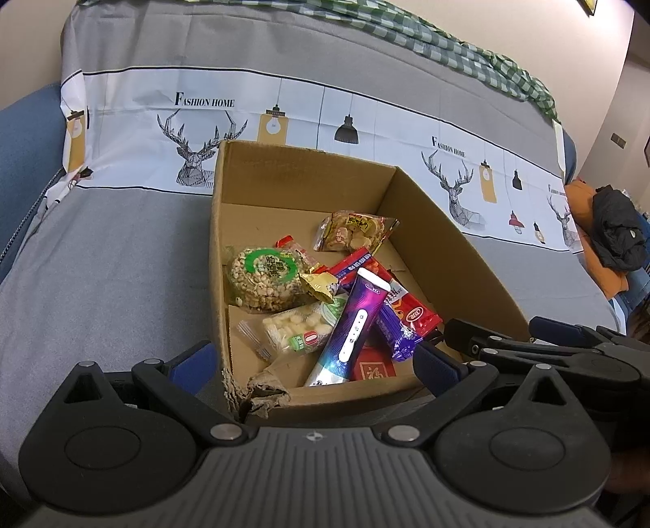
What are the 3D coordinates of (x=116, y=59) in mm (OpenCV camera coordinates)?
(-401, -428, 394)

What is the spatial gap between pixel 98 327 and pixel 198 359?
238 mm

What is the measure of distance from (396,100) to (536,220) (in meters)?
0.620

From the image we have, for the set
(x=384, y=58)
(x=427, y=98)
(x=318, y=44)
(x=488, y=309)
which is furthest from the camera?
(x=427, y=98)

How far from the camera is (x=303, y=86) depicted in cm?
56.1

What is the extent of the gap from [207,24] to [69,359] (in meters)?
0.626

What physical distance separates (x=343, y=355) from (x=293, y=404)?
0.430 feet

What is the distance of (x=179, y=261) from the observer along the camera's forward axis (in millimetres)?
361

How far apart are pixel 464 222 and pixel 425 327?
0.493m

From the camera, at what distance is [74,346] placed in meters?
0.229

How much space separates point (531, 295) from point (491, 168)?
16.96 inches

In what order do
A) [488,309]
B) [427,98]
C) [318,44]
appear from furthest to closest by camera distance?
1. [427,98]
2. [318,44]
3. [488,309]

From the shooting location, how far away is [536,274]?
623 millimetres

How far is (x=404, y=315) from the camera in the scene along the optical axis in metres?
0.326

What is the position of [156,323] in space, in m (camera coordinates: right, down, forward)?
(-0.170, 0.054, 0.288)

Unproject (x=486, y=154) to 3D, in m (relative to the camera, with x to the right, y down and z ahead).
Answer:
(0.510, -0.352, 0.756)

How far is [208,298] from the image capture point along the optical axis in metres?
0.336

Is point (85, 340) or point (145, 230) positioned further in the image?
point (145, 230)

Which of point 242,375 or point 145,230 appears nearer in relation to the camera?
point 242,375

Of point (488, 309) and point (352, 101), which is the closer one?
point (488, 309)

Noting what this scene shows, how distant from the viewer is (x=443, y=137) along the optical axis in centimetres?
70.0

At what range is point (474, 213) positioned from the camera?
717mm

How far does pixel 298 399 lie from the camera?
0.470 feet
